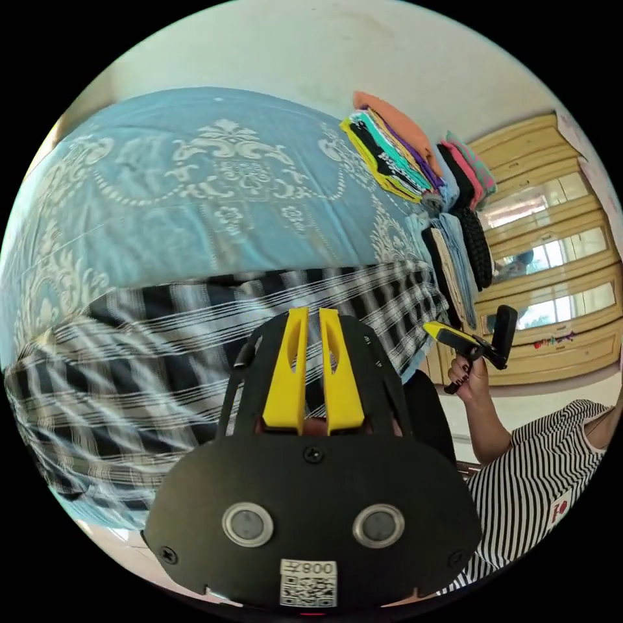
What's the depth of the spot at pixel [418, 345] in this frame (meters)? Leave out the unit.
0.394
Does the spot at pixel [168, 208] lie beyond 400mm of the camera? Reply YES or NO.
NO
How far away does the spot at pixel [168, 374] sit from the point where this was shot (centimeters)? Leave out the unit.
15.6
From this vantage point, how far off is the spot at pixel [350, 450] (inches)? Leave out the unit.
1.9
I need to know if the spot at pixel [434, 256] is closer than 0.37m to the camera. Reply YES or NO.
NO
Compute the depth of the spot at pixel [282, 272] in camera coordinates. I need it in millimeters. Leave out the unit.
249
